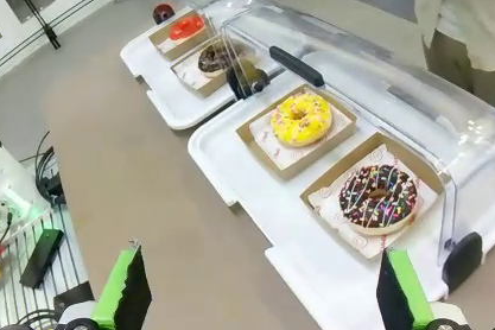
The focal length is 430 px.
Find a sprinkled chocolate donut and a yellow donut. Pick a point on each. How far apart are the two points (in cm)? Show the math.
Sprinkled chocolate donut: at (378, 197), depth ~ 49.6 cm
Yellow donut: at (302, 120), depth ~ 63.0 cm
Difference across the image ~ 12.3 cm
Depth difference = 63.0 - 49.6 = 13.4 cm
Distance = sqrt(difference across the image**2 + depth difference**2) = sqrt(12.3**2 + 13.4**2) = 18.2 cm
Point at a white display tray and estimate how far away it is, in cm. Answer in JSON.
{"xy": [328, 274], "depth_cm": 47.7}
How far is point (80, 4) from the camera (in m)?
3.92
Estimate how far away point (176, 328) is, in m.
0.51
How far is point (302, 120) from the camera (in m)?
0.63
